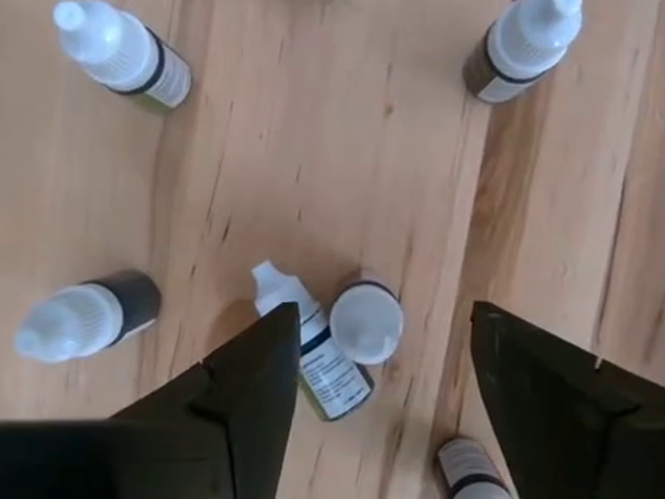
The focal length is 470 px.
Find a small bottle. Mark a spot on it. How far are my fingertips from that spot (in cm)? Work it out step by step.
Where the fingertips would meet: at (390, 320), depth ≈ 10.9 cm
Small bottle: at (101, 310), depth ≈ 11.5 cm
Forward = object depth − fingertip depth = 11.5 − 10.9 = 0.6 cm
Right of the fingertips ≈ -7.0 cm
Down from the fingertips ≈ -0.1 cm
Total distance = √(forward² + right² + down²) = √(0.6² + (-7.0)² + (-0.1)²) = 7.0 cm
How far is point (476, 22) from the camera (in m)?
0.141
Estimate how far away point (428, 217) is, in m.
0.144
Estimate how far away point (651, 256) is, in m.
0.143
